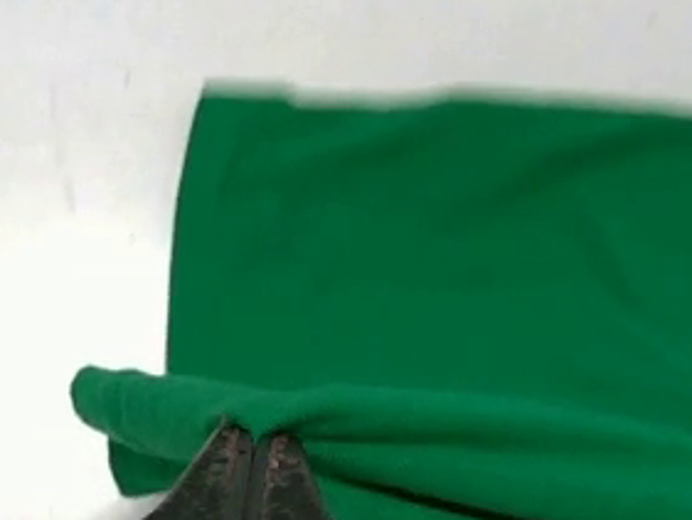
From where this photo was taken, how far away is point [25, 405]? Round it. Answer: approximately 37 cm
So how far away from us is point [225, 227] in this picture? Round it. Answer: approximately 41 cm
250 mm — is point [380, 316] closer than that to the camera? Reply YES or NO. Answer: NO
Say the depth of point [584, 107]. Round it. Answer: approximately 46 cm
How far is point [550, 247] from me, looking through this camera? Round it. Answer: approximately 44 cm
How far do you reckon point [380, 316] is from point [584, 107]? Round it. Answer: approximately 15 cm
